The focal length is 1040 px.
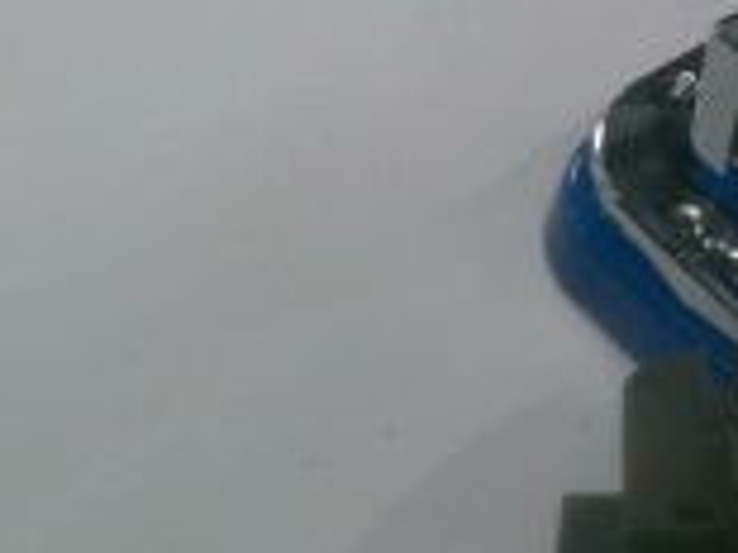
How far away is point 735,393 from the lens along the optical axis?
0.304ft

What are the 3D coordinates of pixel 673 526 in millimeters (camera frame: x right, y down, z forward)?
(21, 17, 68)

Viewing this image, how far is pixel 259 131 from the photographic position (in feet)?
0.498

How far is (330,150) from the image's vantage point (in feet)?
0.485

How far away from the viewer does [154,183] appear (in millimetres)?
148

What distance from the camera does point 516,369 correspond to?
0.122 m

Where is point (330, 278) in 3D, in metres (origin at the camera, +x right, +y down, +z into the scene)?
(-0.004, 0.000, 0.135)

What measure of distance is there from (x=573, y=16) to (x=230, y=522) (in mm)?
91

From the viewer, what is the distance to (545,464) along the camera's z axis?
114 millimetres

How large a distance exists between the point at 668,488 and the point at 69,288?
0.291 feet

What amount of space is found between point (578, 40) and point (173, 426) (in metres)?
0.081

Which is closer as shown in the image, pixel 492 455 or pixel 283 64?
pixel 492 455

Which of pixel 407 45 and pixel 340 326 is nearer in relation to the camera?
pixel 340 326

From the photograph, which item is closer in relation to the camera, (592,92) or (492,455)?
(492,455)

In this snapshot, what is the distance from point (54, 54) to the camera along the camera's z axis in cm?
16.6

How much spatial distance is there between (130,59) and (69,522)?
72 millimetres

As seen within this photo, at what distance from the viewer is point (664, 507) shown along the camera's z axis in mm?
71

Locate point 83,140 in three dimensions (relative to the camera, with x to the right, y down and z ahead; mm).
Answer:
(-37, -18, 155)

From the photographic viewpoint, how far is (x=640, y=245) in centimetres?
11.4

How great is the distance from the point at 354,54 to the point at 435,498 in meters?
0.073
